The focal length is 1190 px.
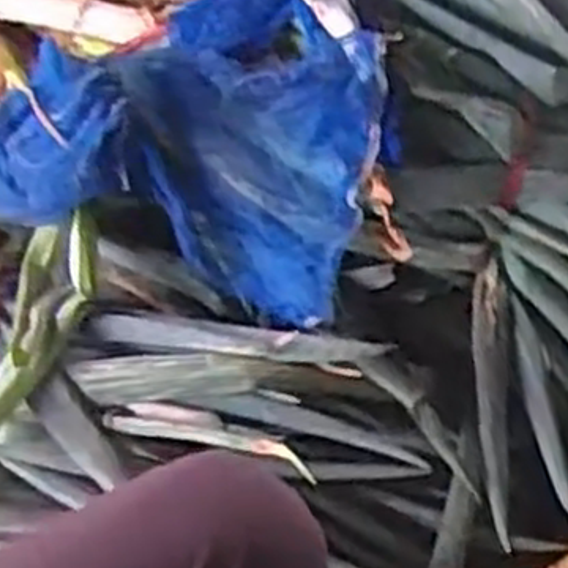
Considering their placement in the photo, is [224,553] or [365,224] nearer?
[224,553]

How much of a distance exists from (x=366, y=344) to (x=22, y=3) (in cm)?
40.2

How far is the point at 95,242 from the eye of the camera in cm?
90.8

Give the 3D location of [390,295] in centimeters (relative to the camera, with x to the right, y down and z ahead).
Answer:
(8.6, 0.9, 96.0)

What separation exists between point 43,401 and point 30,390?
14mm

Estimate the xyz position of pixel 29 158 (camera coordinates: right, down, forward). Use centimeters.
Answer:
(-19.0, -9.4, 88.6)

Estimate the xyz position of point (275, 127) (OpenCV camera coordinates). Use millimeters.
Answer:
(-7, -119, 898)

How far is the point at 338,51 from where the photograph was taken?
899mm

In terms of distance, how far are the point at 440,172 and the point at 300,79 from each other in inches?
5.25

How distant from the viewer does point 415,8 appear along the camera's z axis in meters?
0.999

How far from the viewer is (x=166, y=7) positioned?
0.969m

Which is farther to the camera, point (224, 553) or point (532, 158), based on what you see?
point (532, 158)

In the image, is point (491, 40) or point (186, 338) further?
point (491, 40)

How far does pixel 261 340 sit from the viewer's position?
87.7cm

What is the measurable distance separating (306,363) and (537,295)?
0.223m

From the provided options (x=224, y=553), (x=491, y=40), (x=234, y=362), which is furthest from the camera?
(x=491, y=40)

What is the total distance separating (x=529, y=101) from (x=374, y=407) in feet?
0.902

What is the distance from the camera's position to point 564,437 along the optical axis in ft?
3.348

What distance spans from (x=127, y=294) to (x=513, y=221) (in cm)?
31.8

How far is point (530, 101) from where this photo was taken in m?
0.947

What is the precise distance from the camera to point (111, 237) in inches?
37.00

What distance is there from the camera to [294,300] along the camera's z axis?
922mm

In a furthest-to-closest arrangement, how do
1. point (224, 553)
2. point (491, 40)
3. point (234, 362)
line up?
point (491, 40) → point (234, 362) → point (224, 553)
